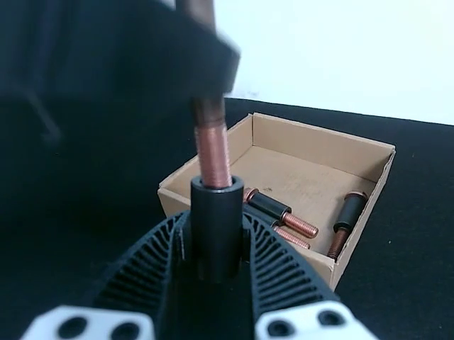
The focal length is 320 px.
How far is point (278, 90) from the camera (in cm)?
44.0
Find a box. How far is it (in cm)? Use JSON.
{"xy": [305, 166], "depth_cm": 32.4}
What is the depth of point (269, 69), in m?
0.430
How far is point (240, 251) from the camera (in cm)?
12.5
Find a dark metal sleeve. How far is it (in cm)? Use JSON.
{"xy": [272, 207], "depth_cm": 27.6}
